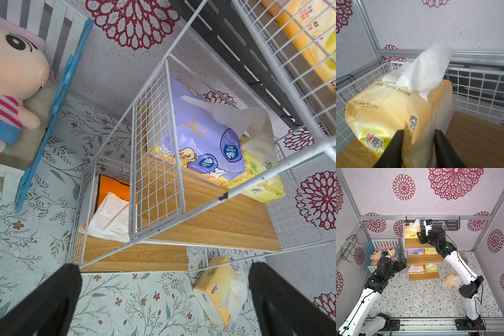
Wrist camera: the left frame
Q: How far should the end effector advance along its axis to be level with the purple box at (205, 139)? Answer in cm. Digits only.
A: 15.9
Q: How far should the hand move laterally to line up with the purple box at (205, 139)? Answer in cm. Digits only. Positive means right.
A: 4.3
